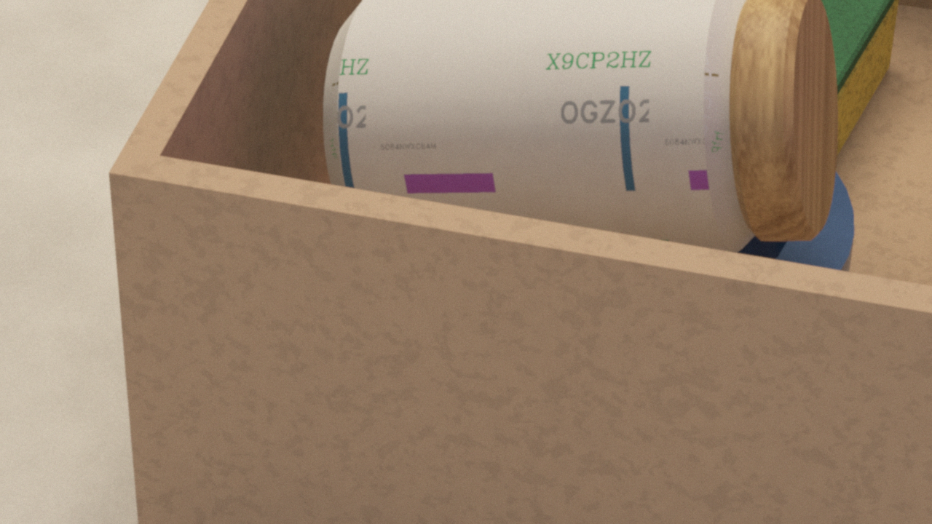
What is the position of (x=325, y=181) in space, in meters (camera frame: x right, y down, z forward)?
(-0.040, -0.023, 0.775)

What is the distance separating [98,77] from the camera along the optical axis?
843 mm

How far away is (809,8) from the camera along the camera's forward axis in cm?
64.8

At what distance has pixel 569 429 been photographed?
62.4 cm

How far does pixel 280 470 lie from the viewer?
2.150 feet

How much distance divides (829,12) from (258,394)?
0.829 feet

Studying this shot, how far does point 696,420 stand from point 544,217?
7.1 cm

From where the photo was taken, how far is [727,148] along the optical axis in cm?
63.5

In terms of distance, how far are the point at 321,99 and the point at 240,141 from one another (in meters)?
0.077

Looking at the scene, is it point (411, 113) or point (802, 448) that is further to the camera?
point (411, 113)

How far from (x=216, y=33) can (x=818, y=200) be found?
149mm

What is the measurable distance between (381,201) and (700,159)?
80mm

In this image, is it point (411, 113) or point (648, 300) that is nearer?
point (648, 300)

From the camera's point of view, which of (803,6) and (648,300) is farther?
(803,6)

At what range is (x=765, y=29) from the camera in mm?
636

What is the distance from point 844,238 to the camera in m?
0.706

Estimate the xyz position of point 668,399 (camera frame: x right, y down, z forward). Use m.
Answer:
(0.045, 0.031, 0.611)

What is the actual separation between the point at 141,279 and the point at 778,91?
15.2 centimetres

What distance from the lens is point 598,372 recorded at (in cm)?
61.1

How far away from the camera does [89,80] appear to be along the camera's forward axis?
2.762ft

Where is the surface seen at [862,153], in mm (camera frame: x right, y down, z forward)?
(118, -32, 814)
